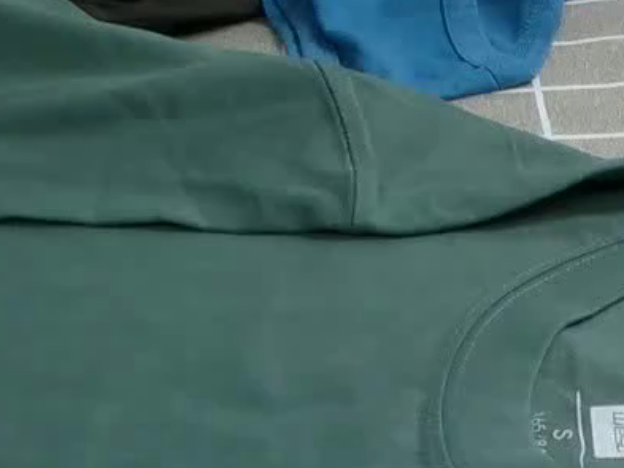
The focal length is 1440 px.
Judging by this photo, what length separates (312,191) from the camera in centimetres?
47.3

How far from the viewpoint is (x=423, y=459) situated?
1.190ft

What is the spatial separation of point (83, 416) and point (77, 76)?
0.531ft

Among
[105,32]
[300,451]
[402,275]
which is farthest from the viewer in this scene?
[105,32]

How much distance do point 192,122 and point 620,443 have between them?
202 millimetres

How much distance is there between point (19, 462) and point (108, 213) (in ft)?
0.403

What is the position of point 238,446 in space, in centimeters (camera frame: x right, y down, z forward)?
(-1.9, 5.5, 37.5)

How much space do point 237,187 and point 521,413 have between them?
14.7 cm

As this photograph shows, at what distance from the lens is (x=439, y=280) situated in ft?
1.429

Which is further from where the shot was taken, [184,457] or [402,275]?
[402,275]

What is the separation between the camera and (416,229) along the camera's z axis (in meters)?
0.461

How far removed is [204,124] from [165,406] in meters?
0.133

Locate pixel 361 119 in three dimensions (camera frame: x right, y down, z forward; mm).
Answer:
(17, -38, 484)

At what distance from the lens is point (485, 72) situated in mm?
546

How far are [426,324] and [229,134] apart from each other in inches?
4.54

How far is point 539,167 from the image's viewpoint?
474 mm

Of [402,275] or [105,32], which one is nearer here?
[402,275]

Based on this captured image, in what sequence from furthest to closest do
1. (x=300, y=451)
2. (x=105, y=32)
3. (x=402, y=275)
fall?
(x=105, y=32)
(x=402, y=275)
(x=300, y=451)

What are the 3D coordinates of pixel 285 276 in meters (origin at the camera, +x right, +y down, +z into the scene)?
(-0.008, 0.013, 0.445)

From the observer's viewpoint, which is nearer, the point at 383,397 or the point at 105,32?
the point at 383,397

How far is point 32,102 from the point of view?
0.507 m

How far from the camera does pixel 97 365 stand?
0.412 m

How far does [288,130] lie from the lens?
0.488 m
